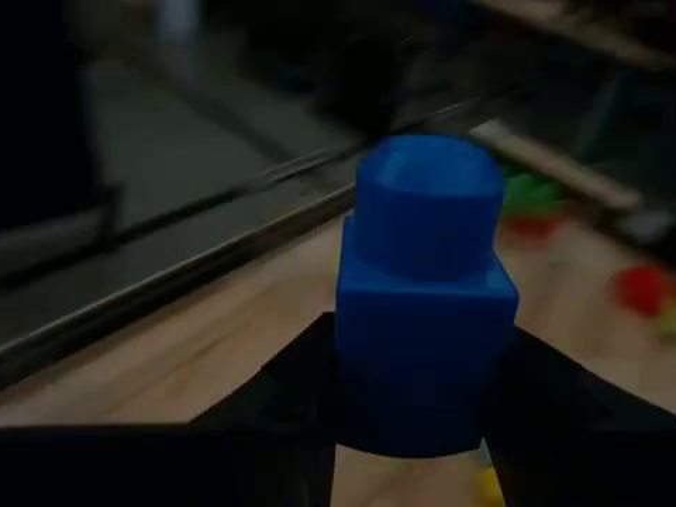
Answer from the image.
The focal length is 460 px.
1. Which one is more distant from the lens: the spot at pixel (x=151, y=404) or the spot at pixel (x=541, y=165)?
spot at pixel (x=541, y=165)
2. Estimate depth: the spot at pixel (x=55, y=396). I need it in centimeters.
35.8
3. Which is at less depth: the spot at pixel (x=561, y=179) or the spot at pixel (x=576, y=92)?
spot at pixel (x=561, y=179)
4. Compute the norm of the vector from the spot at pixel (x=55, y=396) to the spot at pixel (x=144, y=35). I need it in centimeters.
341.2
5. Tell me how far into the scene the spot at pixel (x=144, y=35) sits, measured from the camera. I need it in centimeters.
317.8
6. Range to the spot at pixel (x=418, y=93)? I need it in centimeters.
304.8
